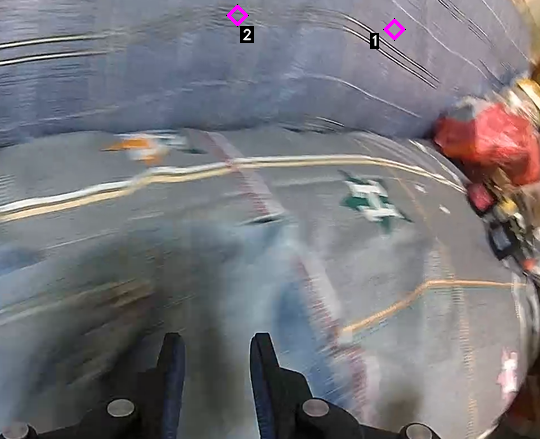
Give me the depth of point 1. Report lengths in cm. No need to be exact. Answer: Approx. 45 cm.
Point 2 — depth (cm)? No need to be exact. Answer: Approx. 32 cm.
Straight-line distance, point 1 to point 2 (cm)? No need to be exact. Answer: Approx. 27 cm.
